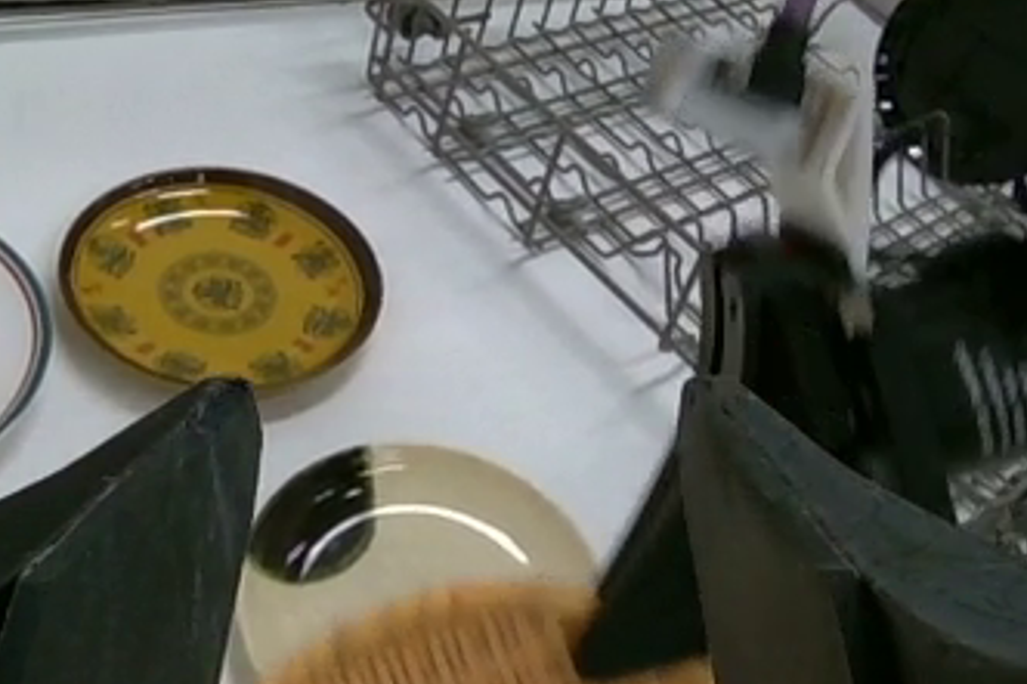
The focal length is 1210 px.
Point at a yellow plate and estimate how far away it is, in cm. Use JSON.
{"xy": [196, 270], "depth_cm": 59.0}
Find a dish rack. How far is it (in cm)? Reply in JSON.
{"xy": [518, 29], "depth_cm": 82.9}
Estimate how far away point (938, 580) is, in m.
0.082
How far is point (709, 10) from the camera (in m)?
0.918
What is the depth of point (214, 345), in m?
0.558
